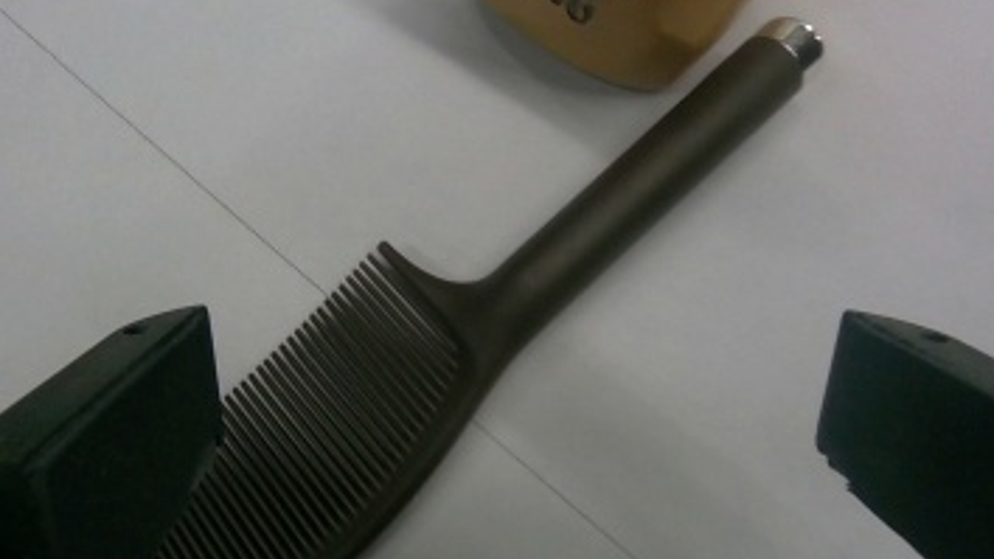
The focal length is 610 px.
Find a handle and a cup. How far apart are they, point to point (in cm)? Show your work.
Handle: at (562, 259), depth ≈ 14.5 cm
Cup: at (627, 18), depth ≈ 14.0 cm
Difference across the image ≈ 5.7 cm
Depth difference = 14.5 − 14.0 = 0.5 cm
Total distance = √(difference across the image² + depth difference²) = √(5.7² + 0.5²) = 5.7 cm
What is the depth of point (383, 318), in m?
0.153
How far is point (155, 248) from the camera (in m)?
0.170
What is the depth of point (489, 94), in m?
0.174
